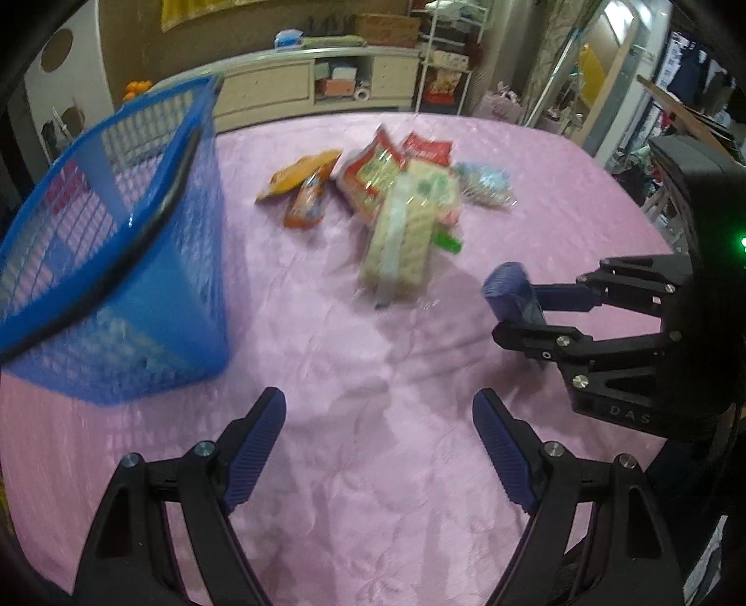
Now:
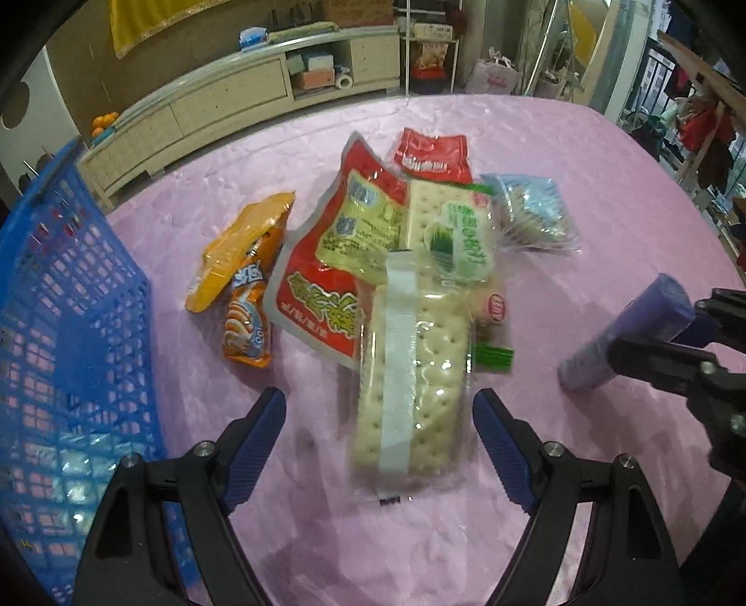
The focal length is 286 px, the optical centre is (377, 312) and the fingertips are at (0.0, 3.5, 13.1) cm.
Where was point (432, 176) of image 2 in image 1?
[425, 158]
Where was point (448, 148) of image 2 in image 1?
[439, 147]
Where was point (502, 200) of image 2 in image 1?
[467, 176]
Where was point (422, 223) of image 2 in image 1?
[415, 177]
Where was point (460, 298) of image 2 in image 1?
[431, 211]
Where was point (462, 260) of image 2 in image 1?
[435, 197]
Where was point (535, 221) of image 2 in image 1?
[486, 189]
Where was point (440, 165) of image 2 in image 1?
[431, 154]
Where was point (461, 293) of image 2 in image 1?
[432, 209]
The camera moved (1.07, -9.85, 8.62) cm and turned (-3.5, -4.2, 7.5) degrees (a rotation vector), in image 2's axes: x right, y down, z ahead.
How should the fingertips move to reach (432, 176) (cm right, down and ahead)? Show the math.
In image 1: (425, 158)
Lens distortion: too large to triangulate
Estimated depth ≈ 18.8 cm
Right of the camera ≈ 4.0 cm
Down from the camera ≈ -9.9 cm
Offset = (right, down, depth) - fingertips = (4.0, -9.9, 18.8) - (0.0, 3.5, 13.1) = (4.0, -13.4, 5.7) cm
Is that point where the fingertips would close? no
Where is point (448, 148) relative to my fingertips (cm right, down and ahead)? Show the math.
In image 1: (439, 147)
Lens distortion: too large to triangulate
Estimated depth ≈ 20.4 cm
Right of the camera ≈ 5.9 cm
Down from the camera ≈ -13.6 cm
Offset = (right, down, depth) - fingertips = (5.9, -13.6, 20.4) - (0.0, 3.5, 13.1) = (5.9, -17.1, 7.3) cm
Is that point where the fingertips would close? no
